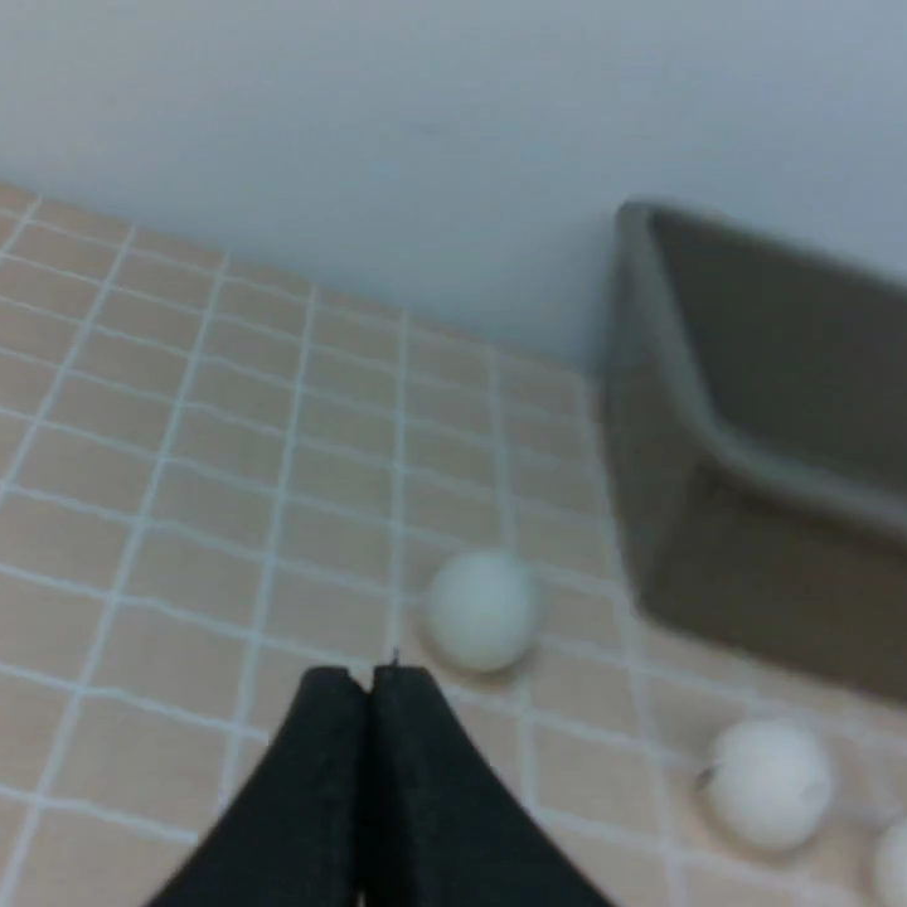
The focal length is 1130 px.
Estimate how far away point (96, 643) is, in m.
0.341
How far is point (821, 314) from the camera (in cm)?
55.9
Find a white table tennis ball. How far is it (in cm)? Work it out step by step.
Pixel: (481, 612)
Edge pixels: (481, 551), (481, 672)
Size in pixels = 672 - 551 = 121 px
Real size: about 4.0 cm
Distance from the camera = focal length * real size / size in pixels = 1130 * 4.0 / 121 = 37.4 cm
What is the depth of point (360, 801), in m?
0.091
